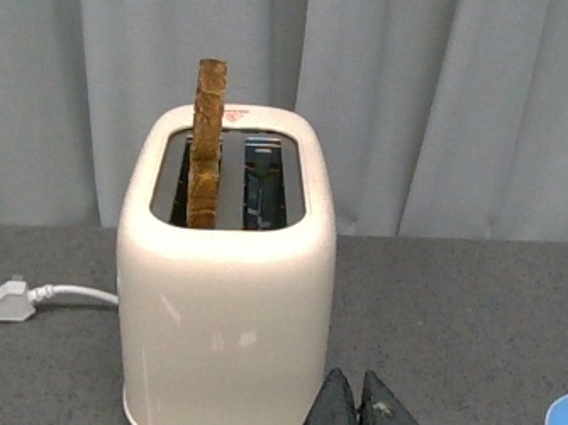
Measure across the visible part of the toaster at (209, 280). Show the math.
Actual size: about 12.2 cm
Edge pixels: (117, 280), (333, 280)
Size in pixels = 333 - 117 = 216 px
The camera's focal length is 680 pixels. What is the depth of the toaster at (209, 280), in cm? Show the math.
Depth = focal length * actual size / size in pixels = 680 * 12.2 / 216 = 38.4 cm
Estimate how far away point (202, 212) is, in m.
0.38
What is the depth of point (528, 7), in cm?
56.1
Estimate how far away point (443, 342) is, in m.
0.56
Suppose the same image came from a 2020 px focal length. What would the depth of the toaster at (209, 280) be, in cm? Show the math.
Depth = focal length * actual size / size in pixels = 2020 * 12.2 / 216 = 114.1 cm
